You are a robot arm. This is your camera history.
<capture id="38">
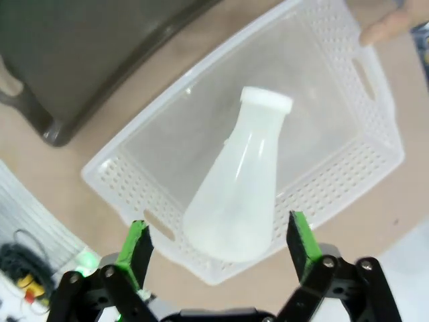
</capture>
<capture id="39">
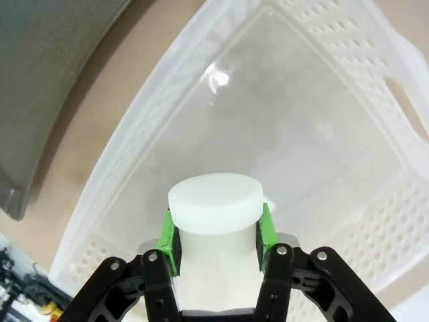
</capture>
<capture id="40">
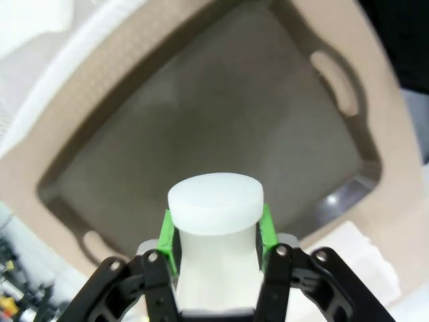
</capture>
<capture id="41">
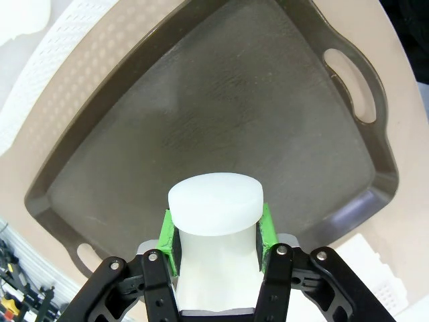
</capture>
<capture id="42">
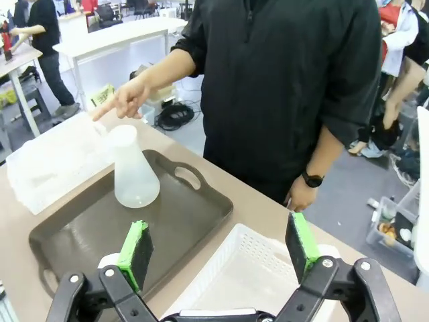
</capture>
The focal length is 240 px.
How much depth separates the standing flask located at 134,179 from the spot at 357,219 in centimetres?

Roughly 109.2cm farther from the camera.

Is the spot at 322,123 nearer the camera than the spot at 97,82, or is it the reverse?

The spot at 322,123 is closer to the camera.

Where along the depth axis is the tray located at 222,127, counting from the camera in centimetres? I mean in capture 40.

The depth is 26.2cm.

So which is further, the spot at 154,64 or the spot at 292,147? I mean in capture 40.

The spot at 292,147 is further away.

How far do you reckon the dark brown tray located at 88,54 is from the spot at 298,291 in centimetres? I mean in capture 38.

That's roughly 28.5cm.

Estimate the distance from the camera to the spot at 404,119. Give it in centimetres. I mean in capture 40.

25.3cm from the camera.

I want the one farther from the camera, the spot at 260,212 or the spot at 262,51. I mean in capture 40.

My answer is the spot at 262,51.

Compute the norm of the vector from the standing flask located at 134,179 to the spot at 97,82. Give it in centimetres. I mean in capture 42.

approx 299.0cm

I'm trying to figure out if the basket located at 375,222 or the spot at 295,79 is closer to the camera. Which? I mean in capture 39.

The spot at 295,79 is nearer the lens.

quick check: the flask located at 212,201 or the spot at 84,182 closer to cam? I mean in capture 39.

The flask located at 212,201, by the look of it.

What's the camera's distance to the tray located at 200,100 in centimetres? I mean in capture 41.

21.3cm from the camera.

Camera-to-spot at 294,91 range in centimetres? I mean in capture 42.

Somewhere near 46.6cm.

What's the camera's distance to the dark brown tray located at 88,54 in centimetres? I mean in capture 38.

Depth: 22.7cm.

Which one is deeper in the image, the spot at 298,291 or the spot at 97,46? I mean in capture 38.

The spot at 97,46, by depth.

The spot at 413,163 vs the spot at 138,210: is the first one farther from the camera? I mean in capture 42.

Yes.

